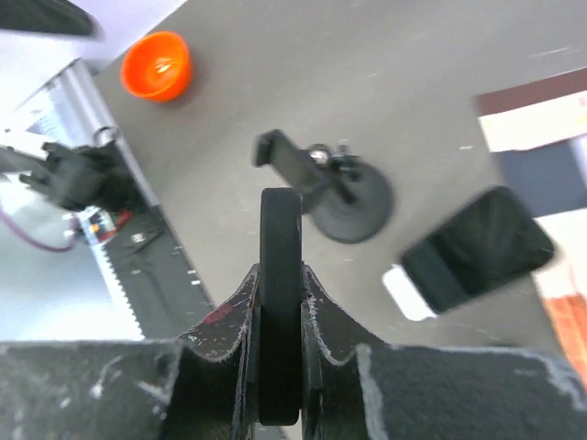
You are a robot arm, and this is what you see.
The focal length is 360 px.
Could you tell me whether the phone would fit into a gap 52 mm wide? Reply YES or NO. NO
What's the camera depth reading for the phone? It's about 301 mm away.
